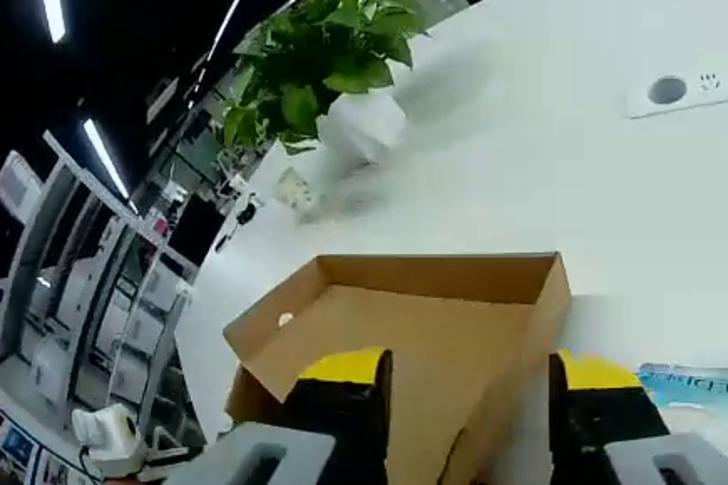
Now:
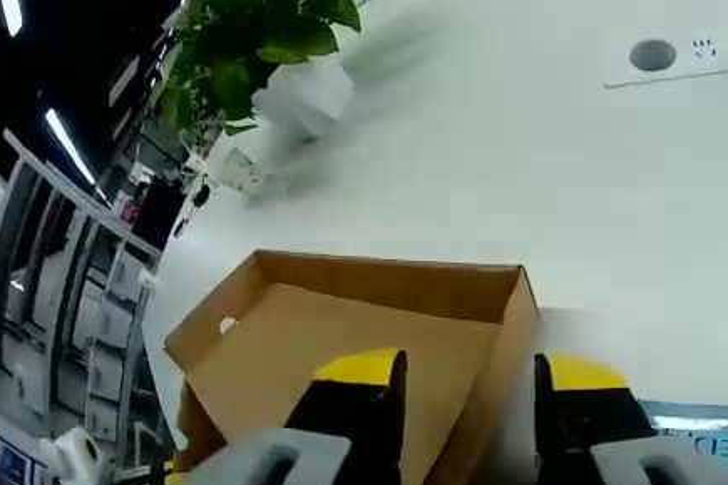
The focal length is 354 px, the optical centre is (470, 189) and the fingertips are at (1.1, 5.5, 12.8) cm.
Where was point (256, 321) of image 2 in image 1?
[312, 317]
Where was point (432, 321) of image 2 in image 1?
[472, 308]
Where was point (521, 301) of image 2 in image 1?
[555, 283]
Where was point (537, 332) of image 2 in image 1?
[568, 312]
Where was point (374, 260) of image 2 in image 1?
[429, 256]
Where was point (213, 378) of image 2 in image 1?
[269, 364]
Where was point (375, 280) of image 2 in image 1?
[428, 274]
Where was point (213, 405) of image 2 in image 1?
[272, 384]
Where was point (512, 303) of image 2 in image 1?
[547, 285]
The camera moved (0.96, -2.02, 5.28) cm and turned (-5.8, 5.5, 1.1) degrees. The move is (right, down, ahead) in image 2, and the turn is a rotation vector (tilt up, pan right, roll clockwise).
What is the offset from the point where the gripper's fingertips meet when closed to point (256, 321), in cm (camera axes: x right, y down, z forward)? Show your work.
In image 1: (312, 317)
Lens distortion: too large to triangulate
Estimated depth ≈ 26.9 cm
Right of the camera ≈ -19.9 cm
Down from the camera ≈ 12.3 cm
Offset = (right, down, depth) - fingertips = (-19.9, 12.3, 26.9) - (1.1, 5.5, 12.8) = (-21.0, 6.8, 14.1) cm
Between the fingers? no
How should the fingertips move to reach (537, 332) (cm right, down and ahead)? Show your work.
In image 1: (568, 312)
Lens distortion: small
Corrected for the turn = (568, 312) rotated by (5.8, -5.5, -1.1) degrees = (532, 269)
Shift in y = 269 - 332 = -63 px
Pixels from centre = 269 - 189 = 80 px
Depth = (focal length * move down - pixels from centre * move ahead) / shift = (354 * (-2.02) - 80 * 5.28) / (-63) = (-715.08 - 422.4) / (-63) = -1137.48 / (-63) = 18.1 cm
Right of the camera ≈ 3.7 cm
Down from the camera ≈ 7.9 cm
Offset = (right, down, depth) - fingertips = (3.7, 7.9, 18.1) - (1.1, 5.5, 12.8) = (2.6, 2.4, 5.3) cm
Between the fingers? no
